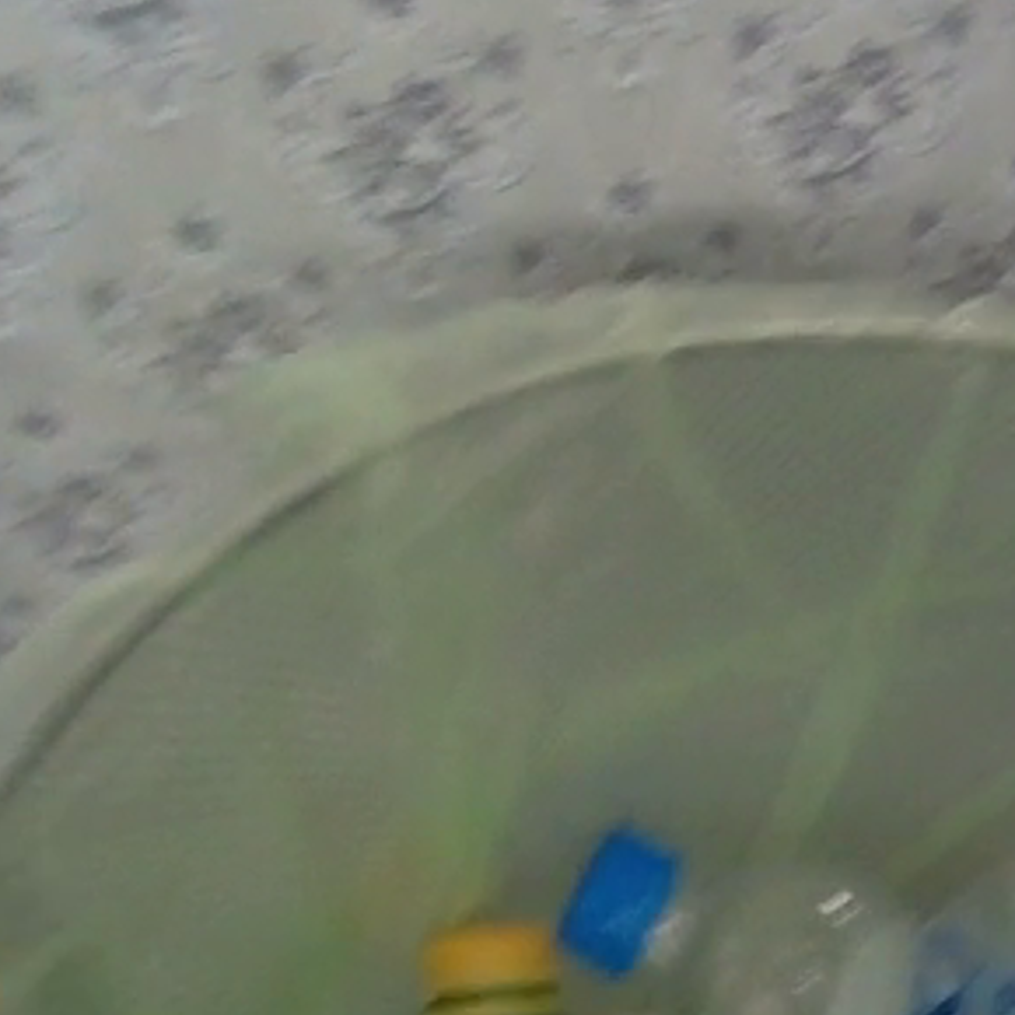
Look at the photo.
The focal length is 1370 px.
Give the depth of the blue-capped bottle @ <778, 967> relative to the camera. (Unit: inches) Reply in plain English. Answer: The blue-capped bottle @ <778, 967> has a depth from the camera of 11.7 inches.
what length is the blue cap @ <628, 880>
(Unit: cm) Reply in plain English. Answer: The estimate for the length of the blue cap @ <628, 880> is 2.9 centimetres.
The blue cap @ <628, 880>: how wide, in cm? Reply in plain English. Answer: The width across the blue cap @ <628, 880> works out to 1.9 centimetres.
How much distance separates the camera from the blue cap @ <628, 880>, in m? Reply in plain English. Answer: Measured from the camera, the blue cap @ <628, 880> is 0.304 metres away.
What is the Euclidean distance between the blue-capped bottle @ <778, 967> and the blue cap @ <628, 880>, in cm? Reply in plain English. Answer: The direct distance between the blue-capped bottle @ <778, 967> and the blue cap @ <628, 880> works out to 3.8 centimetres.
